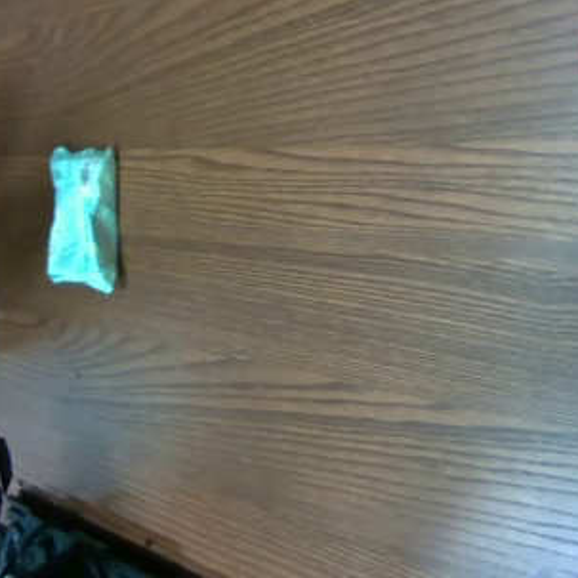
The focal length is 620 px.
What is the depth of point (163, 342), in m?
0.532
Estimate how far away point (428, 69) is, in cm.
37.6
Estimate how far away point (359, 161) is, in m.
0.409
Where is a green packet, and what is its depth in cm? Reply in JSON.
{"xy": [84, 237], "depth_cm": 53.3}
